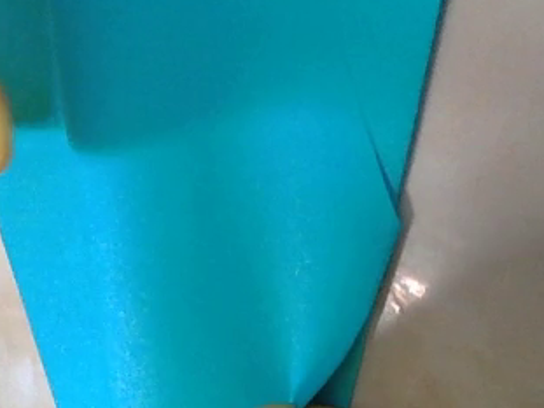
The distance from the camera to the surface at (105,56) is 0.10 m.
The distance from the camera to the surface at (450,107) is 0.07 m.
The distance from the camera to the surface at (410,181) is 0.08 m.
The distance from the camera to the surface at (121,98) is 0.10 m.
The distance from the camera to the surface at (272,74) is 0.08 m.
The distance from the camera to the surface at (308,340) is 0.09 m.
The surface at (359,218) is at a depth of 0.08 m.
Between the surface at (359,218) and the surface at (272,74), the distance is 0.02 m.
